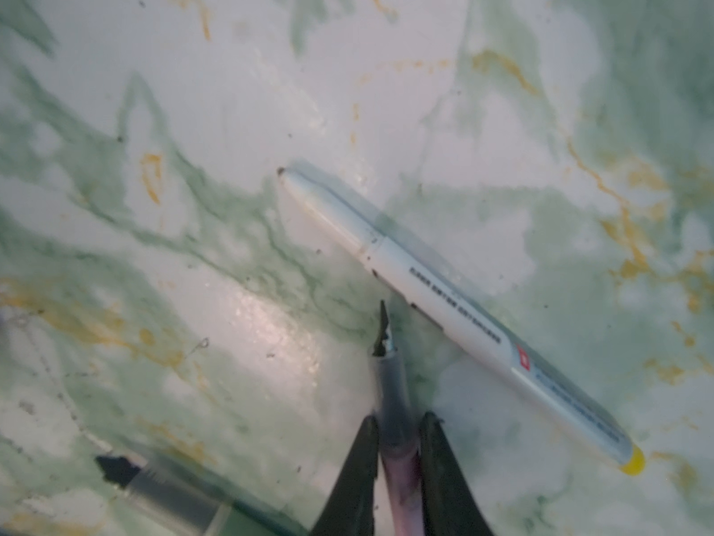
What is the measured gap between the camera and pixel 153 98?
8.3 cm

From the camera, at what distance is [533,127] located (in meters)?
0.07

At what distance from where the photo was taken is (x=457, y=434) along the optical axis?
0.10m

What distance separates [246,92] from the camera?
0.08 m

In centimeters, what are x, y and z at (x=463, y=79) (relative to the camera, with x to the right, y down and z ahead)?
(2.7, -4.5, 7.2)

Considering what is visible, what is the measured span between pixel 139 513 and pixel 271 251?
4.01 inches

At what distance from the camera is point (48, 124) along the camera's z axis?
0.289 ft

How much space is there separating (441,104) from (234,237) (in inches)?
2.59

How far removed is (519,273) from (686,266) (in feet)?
0.16

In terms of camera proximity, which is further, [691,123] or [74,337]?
[74,337]

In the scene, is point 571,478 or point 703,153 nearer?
point 703,153

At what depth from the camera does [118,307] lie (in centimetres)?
9.8

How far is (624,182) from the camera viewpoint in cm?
7.2

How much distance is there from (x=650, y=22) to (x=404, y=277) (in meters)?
0.08

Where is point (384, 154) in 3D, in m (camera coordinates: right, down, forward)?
(0.008, -0.028, 0.079)

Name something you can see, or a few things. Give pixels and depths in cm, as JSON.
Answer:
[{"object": "slim pink plastic pen", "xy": [392, 385], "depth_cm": 8.7}]

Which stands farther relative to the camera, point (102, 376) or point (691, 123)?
point (102, 376)

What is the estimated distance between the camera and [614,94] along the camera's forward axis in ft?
0.22
